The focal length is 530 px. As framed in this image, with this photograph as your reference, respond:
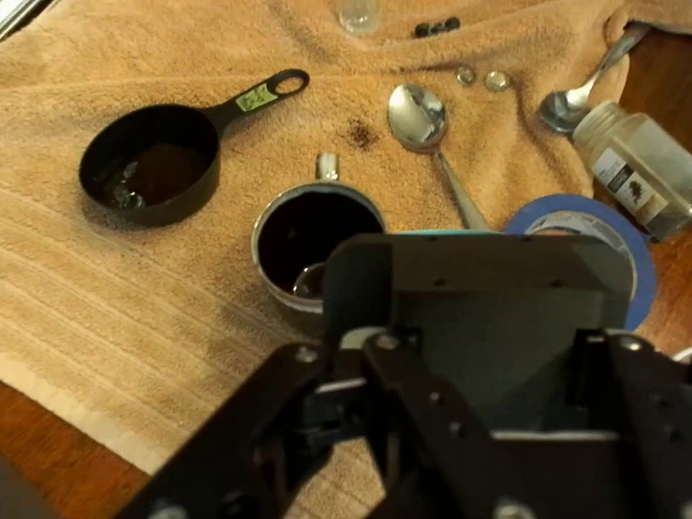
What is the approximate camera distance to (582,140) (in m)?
0.389

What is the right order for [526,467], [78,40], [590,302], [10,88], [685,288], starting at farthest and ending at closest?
[78,40] → [10,88] → [685,288] → [590,302] → [526,467]

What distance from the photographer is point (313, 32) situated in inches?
17.18

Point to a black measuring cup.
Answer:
(195, 181)

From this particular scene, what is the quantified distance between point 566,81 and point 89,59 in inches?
15.43

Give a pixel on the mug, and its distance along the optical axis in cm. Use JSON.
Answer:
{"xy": [296, 238], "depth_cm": 31.5}

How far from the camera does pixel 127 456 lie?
0.318 m

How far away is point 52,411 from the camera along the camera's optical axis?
0.332m

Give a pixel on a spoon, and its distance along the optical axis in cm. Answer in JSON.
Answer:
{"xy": [416, 118], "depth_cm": 40.3}

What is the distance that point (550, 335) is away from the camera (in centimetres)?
13.3

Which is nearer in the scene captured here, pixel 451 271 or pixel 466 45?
pixel 451 271

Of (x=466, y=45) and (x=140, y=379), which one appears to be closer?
(x=140, y=379)

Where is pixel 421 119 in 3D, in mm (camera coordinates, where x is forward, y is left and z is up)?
(401, -58, 107)

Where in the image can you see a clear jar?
(664, 169)

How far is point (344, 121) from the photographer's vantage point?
0.416 meters

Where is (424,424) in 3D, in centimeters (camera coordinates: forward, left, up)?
(8.9, -1.3, -2.8)

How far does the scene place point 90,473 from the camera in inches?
12.50

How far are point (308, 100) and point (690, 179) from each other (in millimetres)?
278

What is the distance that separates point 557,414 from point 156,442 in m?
0.258

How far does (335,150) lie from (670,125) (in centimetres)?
27.8

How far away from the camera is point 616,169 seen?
1.222 ft
